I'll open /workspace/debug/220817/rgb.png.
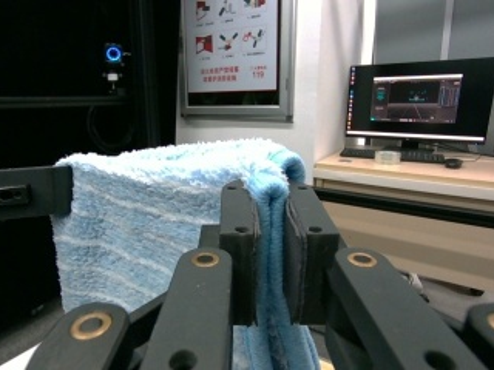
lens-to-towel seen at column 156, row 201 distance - 13 centimeters
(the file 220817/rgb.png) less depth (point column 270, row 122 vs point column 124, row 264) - point column 124, row 264
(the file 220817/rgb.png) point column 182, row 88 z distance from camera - 171 centimeters
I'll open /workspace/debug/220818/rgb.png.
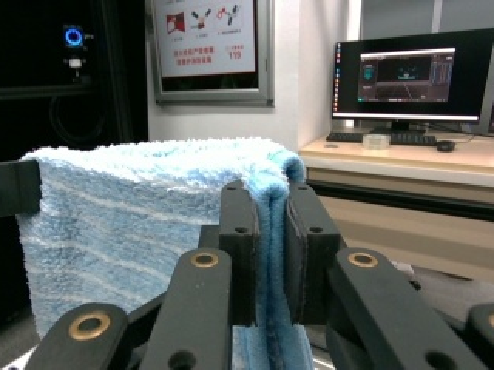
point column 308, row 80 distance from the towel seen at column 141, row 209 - 134 centimeters
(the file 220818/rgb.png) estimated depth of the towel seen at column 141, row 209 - 13 centimeters
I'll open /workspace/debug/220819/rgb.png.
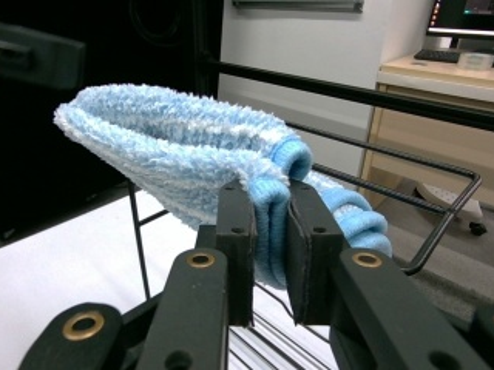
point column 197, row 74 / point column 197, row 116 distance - 144 centimeters
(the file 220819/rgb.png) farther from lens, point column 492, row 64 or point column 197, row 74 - point column 197, row 74
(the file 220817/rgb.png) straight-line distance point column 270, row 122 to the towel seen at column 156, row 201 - 143 centimeters
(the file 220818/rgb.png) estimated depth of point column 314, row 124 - 148 centimeters
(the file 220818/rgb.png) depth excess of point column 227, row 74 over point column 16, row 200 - 125 centimeters
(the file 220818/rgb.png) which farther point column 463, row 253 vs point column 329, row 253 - point column 463, row 253
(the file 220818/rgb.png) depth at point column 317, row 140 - 152 centimeters
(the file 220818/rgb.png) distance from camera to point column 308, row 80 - 136 centimeters
